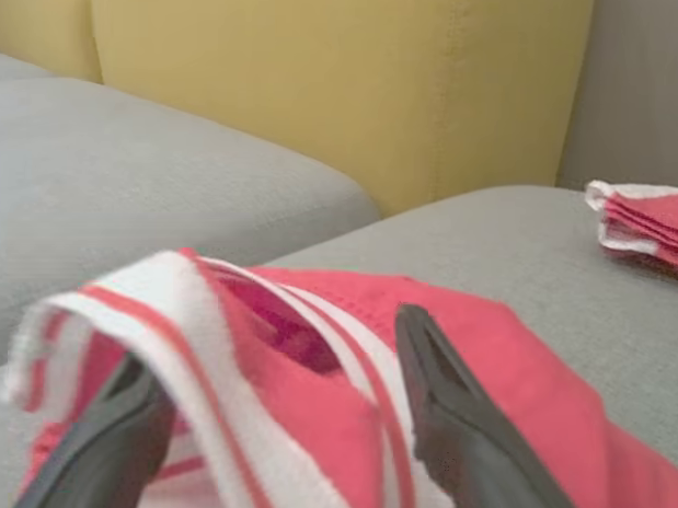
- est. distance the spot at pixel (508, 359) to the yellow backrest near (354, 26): 62.3 cm
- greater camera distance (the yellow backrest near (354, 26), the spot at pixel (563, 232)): the yellow backrest near (354, 26)
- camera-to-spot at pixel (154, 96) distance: 115.0 cm
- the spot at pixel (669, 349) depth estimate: 28.8 cm
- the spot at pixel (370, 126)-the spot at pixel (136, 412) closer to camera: the spot at pixel (136, 412)
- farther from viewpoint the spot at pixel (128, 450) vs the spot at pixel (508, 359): the spot at pixel (508, 359)
